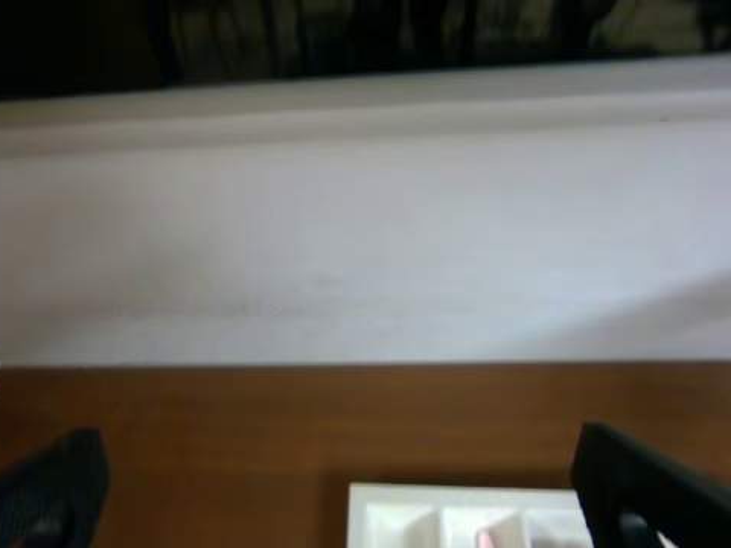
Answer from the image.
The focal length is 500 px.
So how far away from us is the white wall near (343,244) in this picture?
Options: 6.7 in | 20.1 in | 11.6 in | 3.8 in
20.1 in
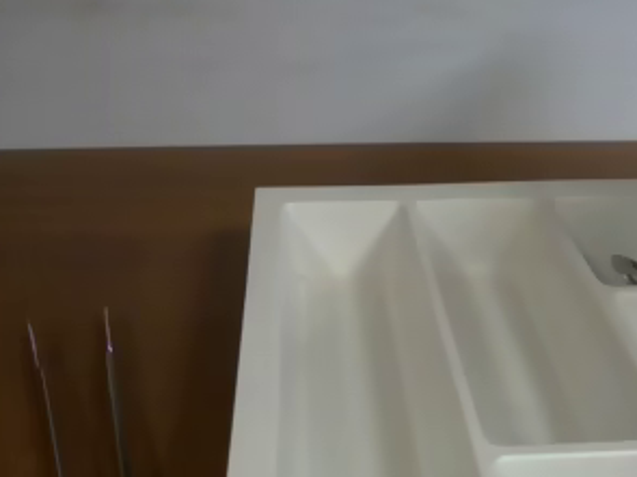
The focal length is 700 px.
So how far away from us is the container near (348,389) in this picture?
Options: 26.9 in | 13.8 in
13.8 in
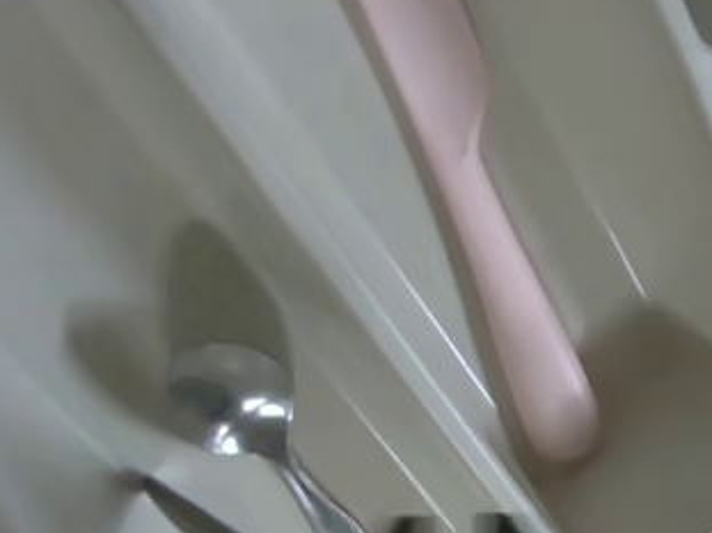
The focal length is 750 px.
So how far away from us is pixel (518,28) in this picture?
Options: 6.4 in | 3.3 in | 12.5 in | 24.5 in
6.4 in
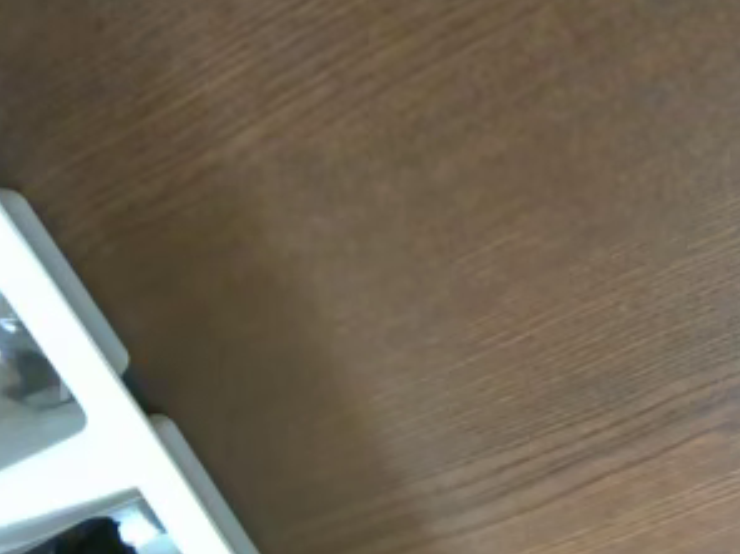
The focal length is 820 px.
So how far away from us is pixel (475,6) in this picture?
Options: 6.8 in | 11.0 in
11.0 in
